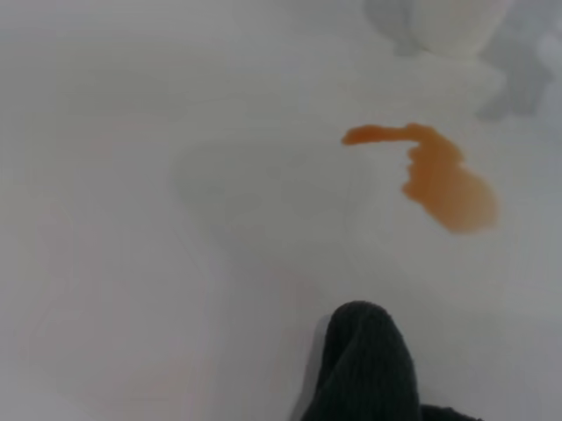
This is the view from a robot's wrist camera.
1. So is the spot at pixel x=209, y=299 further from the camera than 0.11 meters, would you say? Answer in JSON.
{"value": true}
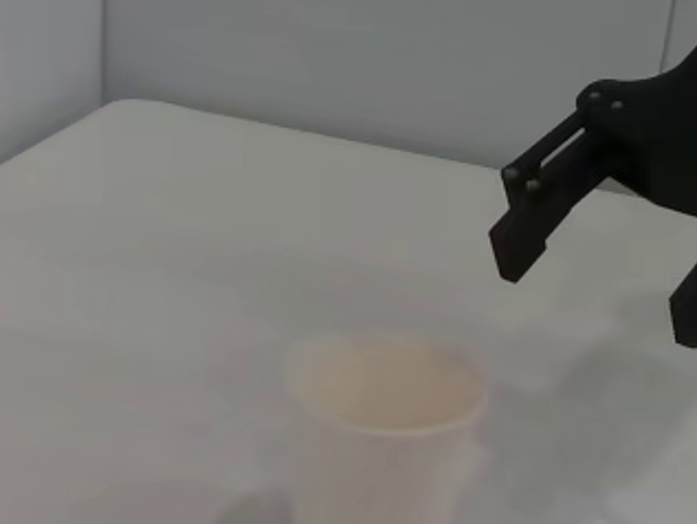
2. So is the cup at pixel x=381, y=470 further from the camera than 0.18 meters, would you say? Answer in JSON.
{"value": true}
